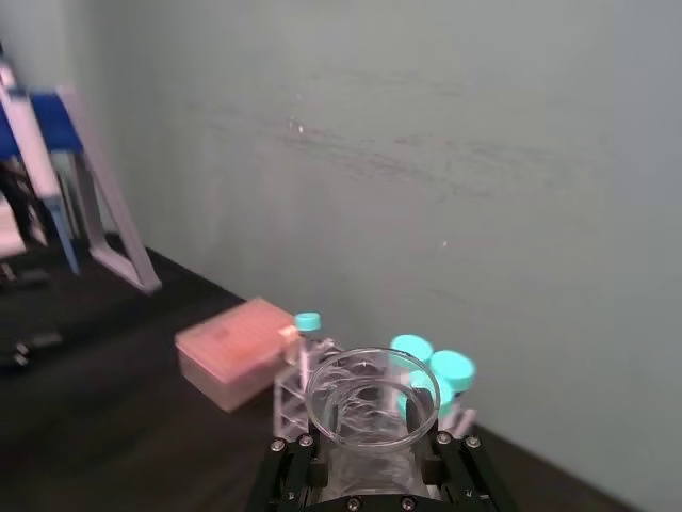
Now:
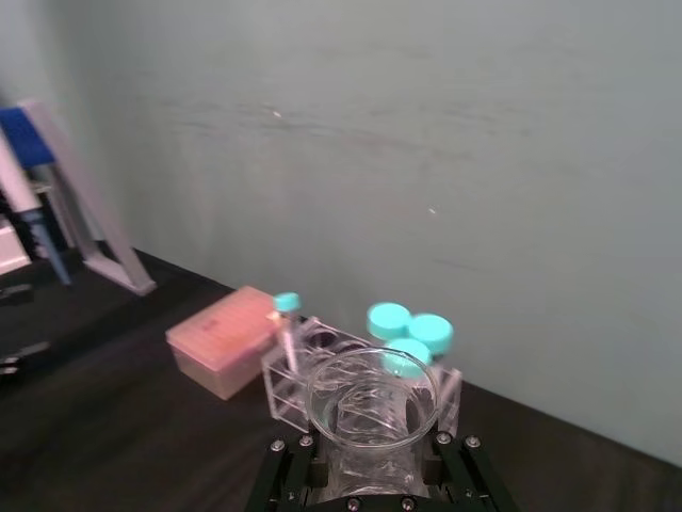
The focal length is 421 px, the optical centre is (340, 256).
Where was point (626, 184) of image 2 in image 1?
[639, 242]
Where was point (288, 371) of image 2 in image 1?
[299, 391]
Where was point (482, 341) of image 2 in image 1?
[477, 378]
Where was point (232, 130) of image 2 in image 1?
[253, 139]
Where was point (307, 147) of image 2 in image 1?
[326, 166]
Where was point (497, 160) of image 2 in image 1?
[515, 203]
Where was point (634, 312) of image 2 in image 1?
[633, 367]
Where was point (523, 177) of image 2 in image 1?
[539, 223]
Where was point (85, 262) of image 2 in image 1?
[92, 253]
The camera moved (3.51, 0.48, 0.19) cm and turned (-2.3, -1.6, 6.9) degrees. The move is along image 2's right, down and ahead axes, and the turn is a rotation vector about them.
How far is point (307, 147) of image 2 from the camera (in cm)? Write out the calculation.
Same point in image 1: (326, 166)
Lens distortion: small
Without the rotation = (326, 166) rotated by (2.3, 1.6, -6.9) degrees = (326, 150)
Parallax in x = 326 - 307 = 19 px
Pixels from centre = 326 - 340 = -14 px
Depth = (focal length · move right - pixels from centre · move ahead) / parallax = (421 · 3.51 - (-14) · 0.19) / 19 = (1477.71 - (-2.66)) / 19 = 1480.37 / 19 = 77.9 cm
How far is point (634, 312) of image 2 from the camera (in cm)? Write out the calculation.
Same point in image 1: (633, 367)
Lens distortion: small
Without the rotation = (633, 367) rotated by (2.3, 1.6, -6.9) degrees = (659, 314)
Parallax in x = 659 - 634 = 25 px
Pixels from centre = 659 - 340 = 319 px
Depth = (focal length · move right - pixels from centre · move ahead) / parallax = (421 · 3.51 - 319 · 0.19) / 25 = (1477.71 - 60.61) / 25 = 1417.1 / 25 = 56.7 cm
